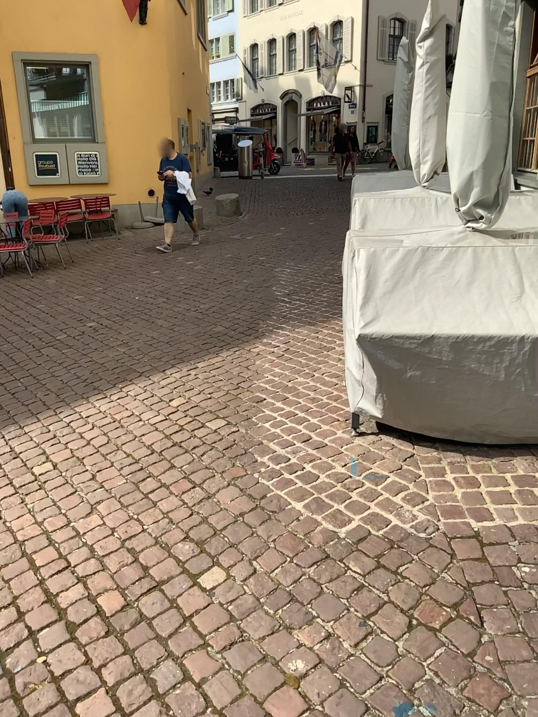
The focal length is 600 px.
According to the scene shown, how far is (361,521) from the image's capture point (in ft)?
7.56

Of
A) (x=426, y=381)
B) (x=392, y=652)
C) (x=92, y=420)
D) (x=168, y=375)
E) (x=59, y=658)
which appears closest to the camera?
(x=392, y=652)

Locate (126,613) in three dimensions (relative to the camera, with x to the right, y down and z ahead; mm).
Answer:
(-469, 870, 1974)

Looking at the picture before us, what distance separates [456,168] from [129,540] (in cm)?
224

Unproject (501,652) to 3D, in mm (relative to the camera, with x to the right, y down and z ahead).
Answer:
(666, 861, 1700)

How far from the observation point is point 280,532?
7.52 ft

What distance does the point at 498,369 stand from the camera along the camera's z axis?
256 centimetres

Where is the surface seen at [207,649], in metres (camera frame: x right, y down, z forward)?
(-0.18, 0.90, 1.79)

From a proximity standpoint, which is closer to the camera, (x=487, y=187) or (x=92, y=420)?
(x=487, y=187)

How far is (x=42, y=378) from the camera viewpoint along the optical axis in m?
4.14

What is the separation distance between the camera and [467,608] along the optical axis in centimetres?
186

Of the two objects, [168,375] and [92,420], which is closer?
[92,420]

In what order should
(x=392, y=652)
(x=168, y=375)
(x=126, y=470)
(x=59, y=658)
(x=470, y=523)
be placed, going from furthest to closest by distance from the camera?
(x=168, y=375) → (x=126, y=470) → (x=470, y=523) → (x=59, y=658) → (x=392, y=652)

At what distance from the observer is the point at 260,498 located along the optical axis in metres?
2.51

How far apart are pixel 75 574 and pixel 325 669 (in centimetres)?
100

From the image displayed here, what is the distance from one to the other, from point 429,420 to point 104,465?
5.17 ft

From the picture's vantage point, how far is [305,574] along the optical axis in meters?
2.06

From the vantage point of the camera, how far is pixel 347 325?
2.62 m

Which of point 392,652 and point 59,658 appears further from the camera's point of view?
point 59,658

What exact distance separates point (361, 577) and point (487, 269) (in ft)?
4.93

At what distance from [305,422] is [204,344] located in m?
1.59

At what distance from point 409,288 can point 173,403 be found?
156 centimetres

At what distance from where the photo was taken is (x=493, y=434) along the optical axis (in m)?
2.74
